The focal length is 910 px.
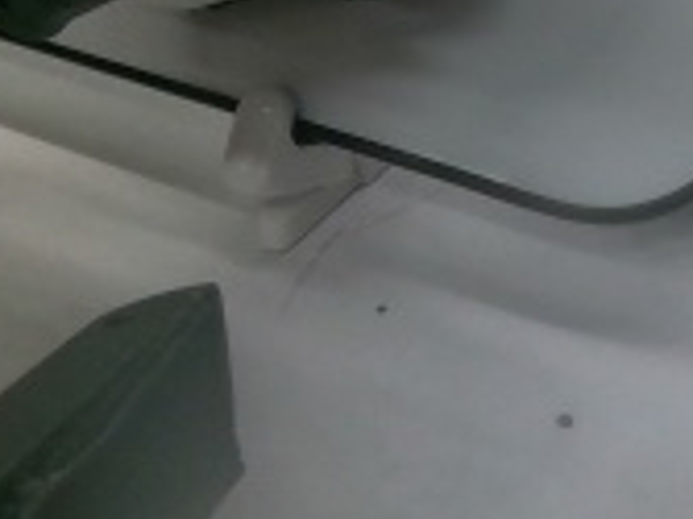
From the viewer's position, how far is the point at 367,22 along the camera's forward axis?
6.98 inches

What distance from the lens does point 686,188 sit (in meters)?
0.143

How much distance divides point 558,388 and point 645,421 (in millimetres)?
17

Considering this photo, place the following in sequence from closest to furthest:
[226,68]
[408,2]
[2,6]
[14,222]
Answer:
[2,6]
[408,2]
[226,68]
[14,222]

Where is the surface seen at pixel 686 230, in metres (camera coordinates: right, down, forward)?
(0.073, -0.006, 0.184)

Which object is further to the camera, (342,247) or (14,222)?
(14,222)

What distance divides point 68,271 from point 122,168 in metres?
0.034

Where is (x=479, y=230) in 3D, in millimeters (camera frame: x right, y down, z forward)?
(29, -6, 196)

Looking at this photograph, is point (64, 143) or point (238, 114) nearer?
point (238, 114)

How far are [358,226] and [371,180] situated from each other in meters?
0.015

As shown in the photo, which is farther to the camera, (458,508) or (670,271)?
(670,271)

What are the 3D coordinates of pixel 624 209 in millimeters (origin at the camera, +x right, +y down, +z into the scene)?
(47, -9, 149)

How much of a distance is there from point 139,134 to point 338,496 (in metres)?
0.122

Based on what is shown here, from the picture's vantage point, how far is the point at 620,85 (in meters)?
0.149

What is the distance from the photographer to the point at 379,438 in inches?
6.45

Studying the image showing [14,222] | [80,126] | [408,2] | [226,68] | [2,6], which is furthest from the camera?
[80,126]

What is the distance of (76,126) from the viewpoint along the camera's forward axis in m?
0.251

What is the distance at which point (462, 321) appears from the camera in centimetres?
17.9

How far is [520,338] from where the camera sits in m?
0.173

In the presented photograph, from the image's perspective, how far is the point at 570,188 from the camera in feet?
0.508

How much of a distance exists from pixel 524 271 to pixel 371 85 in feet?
0.160

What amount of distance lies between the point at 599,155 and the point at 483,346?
0.044m

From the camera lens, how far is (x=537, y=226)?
0.193 meters
